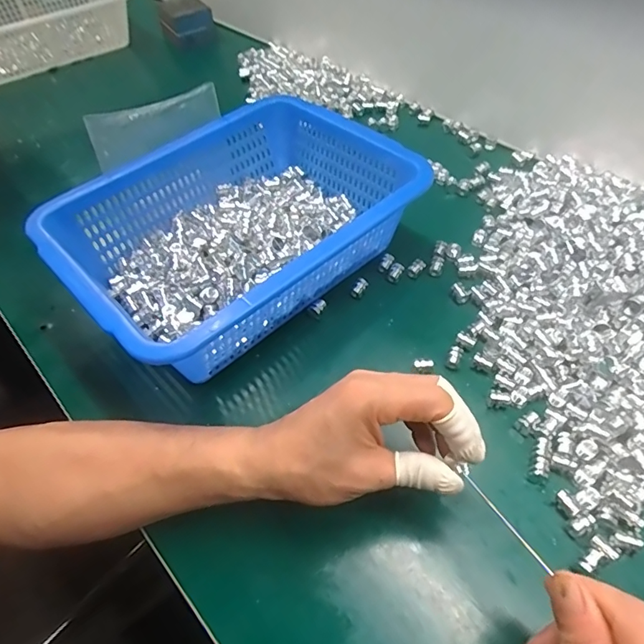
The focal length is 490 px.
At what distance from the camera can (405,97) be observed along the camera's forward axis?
689 millimetres

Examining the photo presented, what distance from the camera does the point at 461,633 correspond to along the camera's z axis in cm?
29.6

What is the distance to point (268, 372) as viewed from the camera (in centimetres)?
45.1

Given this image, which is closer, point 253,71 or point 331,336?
point 331,336

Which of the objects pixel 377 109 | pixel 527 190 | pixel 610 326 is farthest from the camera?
pixel 377 109

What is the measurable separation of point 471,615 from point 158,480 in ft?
0.69

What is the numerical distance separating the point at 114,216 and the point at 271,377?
21.5 cm

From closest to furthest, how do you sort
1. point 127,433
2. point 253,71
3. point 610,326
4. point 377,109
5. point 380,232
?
1. point 127,433
2. point 610,326
3. point 380,232
4. point 377,109
5. point 253,71

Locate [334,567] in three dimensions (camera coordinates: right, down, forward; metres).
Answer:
(0.008, 0.160, 0.322)

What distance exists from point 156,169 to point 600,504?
0.46m

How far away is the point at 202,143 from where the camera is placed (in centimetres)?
49.4

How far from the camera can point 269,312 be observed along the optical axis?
405mm

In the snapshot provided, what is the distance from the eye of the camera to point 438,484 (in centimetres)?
29.0

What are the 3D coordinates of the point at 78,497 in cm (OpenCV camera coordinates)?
(-15.3, 11.0, 30.9)

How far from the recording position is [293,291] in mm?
407

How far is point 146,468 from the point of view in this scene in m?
0.31

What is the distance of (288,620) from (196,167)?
413 millimetres

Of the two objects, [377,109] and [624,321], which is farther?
[377,109]

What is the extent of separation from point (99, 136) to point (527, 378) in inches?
16.28

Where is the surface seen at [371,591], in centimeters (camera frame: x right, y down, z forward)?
(3.1, 17.1, 31.2)

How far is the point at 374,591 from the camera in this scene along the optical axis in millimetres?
312

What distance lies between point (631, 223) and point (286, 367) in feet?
1.09
